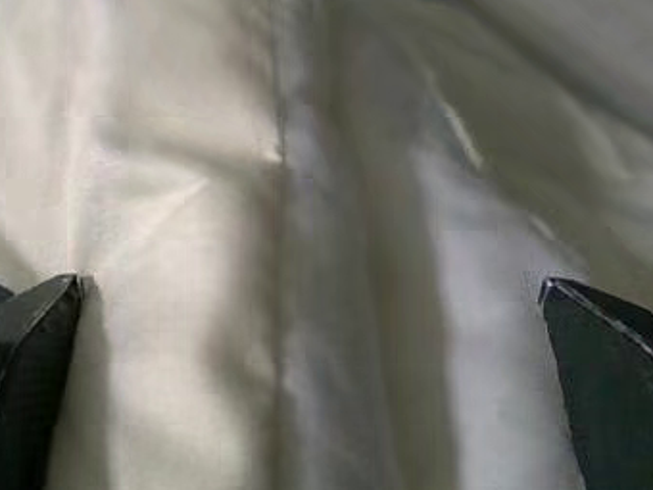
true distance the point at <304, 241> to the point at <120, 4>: 8 cm
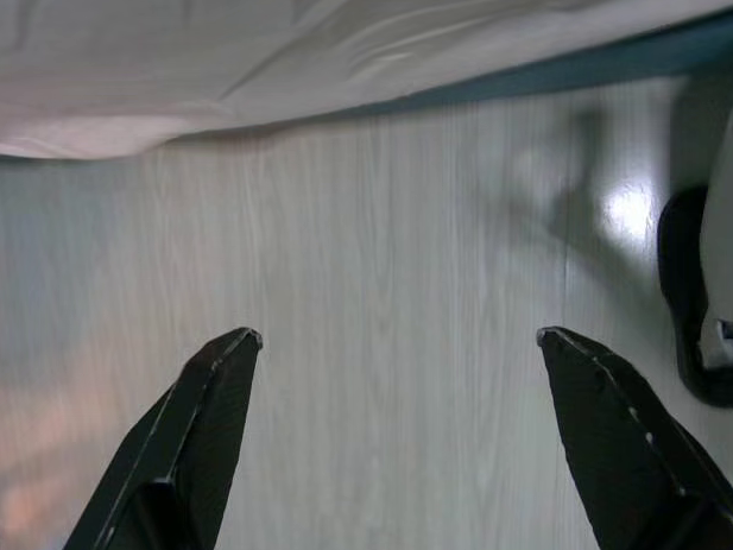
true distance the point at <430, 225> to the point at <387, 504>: 38 cm
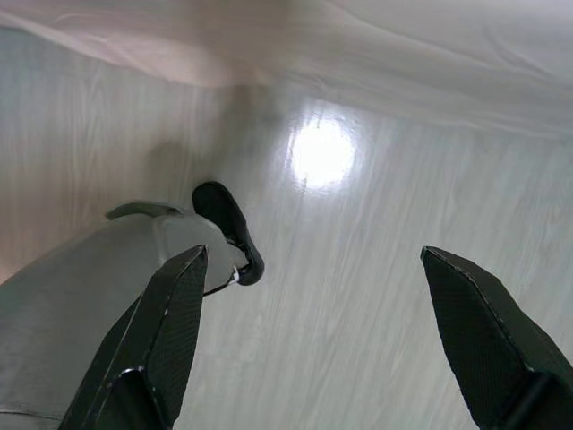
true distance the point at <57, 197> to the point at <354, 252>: 51 cm
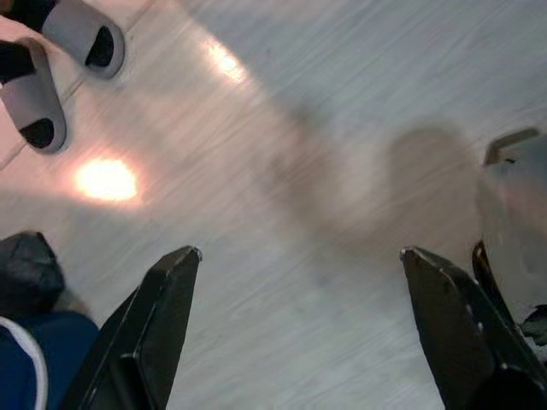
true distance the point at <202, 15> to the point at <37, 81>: 35 cm
